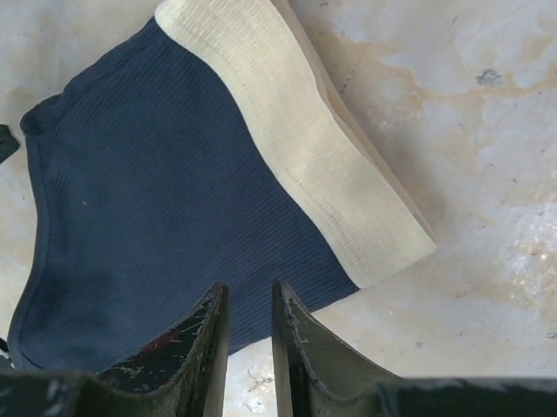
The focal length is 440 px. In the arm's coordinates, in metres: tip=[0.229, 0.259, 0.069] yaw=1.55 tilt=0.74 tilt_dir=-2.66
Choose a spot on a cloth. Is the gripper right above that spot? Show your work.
Cloth: at (210, 180)
Going straight down, the gripper lands at: (293, 254)
Error right in the picture ≈ -0.043 m
Error up in the picture ≈ 0.029 m
Picture right, in the arm's axes = (cos(yaw), sin(yaw)) = (cos(1.55), sin(1.55)) = (0.021, 1.000)
Picture up, in the arm's axes = (-sin(yaw), cos(yaw)) = (-1.000, 0.021)
Move = error right · picture right + error up · picture up = -0.043 · (0.021, 1.000) + 0.029 · (-1.000, 0.021) = (-0.030, -0.042) m
Target = tip + move = (0.229, 0.259) + (-0.030, -0.042) = (0.199, 0.217) m
Distance to move = √((-0.030)² + (-0.042)²) = 0.052 m
Lined up (within 0.02 m)? 0.052 ≥ 0.02, so no
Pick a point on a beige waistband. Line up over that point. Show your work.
Beige waistband: at (225, 23)
Going straight down, the gripper lands at: (293, 254)
Error right in the picture ≈ -0.023 m
Error up in the picture ≈ 0.092 m
Picture right, in the arm's axes = (cos(yaw), sin(yaw)) = (cos(1.55), sin(1.55)) = (0.021, 1.000)
Picture up, in the arm's axes = (-sin(yaw), cos(yaw)) = (-1.000, 0.021)
Move = error right · picture right + error up · picture up = -0.023 · (0.021, 1.000) + 0.092 · (-1.000, 0.021) = (-0.092, -0.021) m
Target = tip + move = (0.229, 0.259) + (-0.092, -0.021) = (0.137, 0.238) m
Distance to move = √((-0.092)² + (-0.021)²) = 0.094 m
Lined up before the move (within 0.02 m)? 0.094 ≥ 0.02, so no
